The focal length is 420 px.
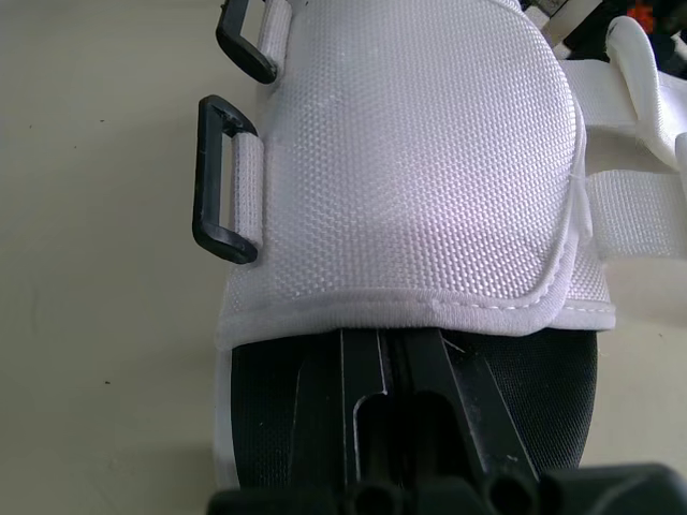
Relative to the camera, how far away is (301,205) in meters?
0.079

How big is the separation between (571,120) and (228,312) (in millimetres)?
91

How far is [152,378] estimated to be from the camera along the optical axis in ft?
0.383

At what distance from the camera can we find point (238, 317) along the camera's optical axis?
0.080 m

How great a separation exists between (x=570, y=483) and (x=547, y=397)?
50mm

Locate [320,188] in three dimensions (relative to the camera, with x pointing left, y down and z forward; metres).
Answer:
(0.005, -0.014, 0.079)

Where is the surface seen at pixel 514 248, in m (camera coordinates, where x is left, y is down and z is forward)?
(-0.033, -0.003, 0.080)

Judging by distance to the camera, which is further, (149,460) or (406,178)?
(149,460)

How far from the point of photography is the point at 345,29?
95 millimetres

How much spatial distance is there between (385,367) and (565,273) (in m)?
0.045

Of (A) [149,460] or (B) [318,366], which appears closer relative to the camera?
(B) [318,366]

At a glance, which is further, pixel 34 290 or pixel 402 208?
pixel 34 290

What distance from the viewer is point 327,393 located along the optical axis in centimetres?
6.5

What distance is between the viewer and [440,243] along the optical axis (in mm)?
73

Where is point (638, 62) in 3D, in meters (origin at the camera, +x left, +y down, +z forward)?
(-0.089, -0.061, 0.124)

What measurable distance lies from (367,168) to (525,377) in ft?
0.195

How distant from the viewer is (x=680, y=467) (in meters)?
0.129

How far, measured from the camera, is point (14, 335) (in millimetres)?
110

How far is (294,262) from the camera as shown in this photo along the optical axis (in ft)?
0.248

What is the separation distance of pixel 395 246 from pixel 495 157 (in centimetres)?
3.3

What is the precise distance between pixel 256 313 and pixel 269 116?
0.149 feet
